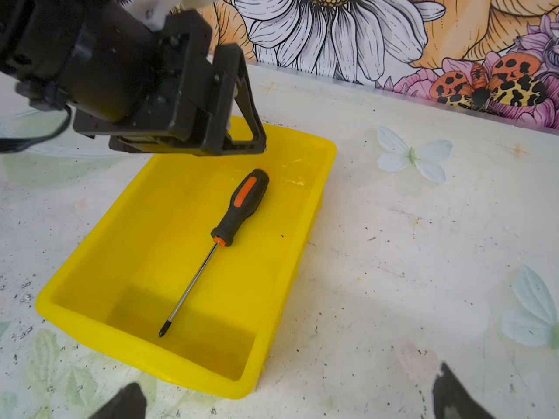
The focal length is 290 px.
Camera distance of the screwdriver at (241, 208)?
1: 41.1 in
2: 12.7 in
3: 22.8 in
2
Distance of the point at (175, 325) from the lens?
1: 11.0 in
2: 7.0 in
1
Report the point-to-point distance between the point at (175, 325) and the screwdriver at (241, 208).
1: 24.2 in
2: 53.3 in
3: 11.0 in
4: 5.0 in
4
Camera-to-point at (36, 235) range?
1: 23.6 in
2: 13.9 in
2
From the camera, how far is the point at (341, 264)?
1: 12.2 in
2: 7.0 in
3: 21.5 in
1
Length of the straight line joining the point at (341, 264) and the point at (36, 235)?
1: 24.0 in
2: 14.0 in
2
